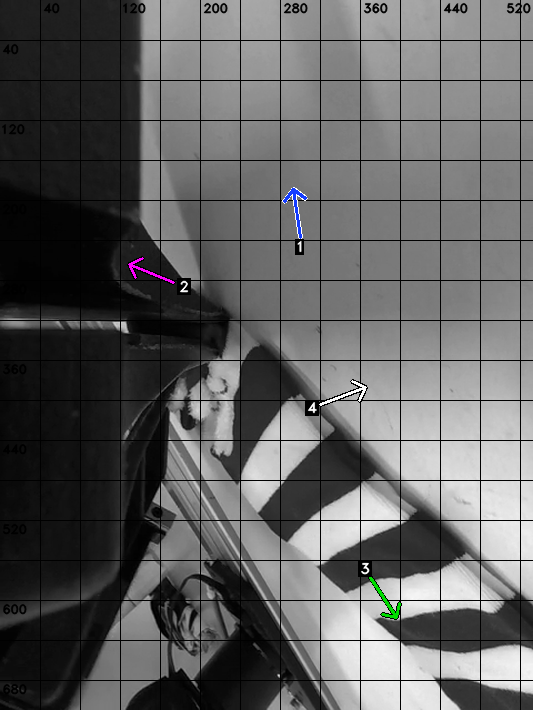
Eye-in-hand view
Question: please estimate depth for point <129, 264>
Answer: 7.2 cm

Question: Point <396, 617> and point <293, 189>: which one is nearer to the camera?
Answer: Point <293, 189>

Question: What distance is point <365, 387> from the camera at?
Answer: 11.6 cm

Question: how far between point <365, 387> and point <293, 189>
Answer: 5.4 cm

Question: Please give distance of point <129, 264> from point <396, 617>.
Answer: 14.6 cm

